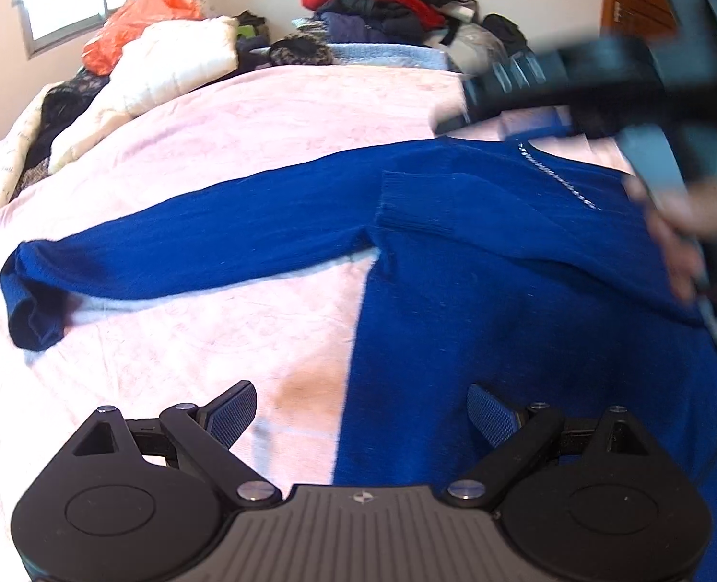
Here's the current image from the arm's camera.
Depth-wise, of the point at [617, 424] and the point at [472, 11], the nearer is the point at [617, 424].
When the point at [615, 109] and the point at [268, 201] are compared by camera distance, the farther is the point at [268, 201].
The actual distance between the point at [246, 354] and the point at [149, 103] is close to 67.4 centimeters.
